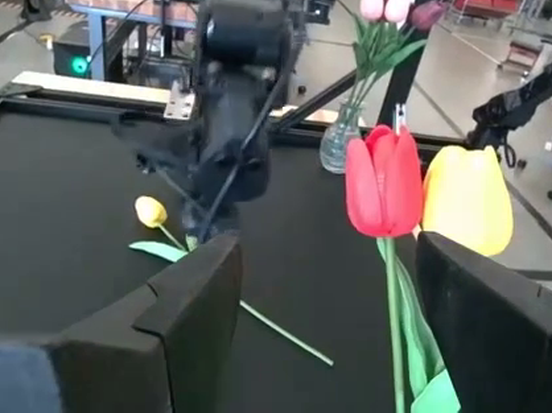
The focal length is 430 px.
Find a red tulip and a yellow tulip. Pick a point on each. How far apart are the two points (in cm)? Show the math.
Red tulip: pixel (382, 157), depth ≈ 16.9 cm
Yellow tulip: pixel (468, 213), depth ≈ 16.4 cm
Difference in the image plane ≈ 3.9 cm
Depth difference = 16.9 - 16.4 = 0.5 cm
Distance = √(difference in the image plane² + depth difference²) = √(3.9² + 0.5²) = 3.9 cm
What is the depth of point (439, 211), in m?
0.169
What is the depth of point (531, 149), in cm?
320.5
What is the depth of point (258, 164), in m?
0.341
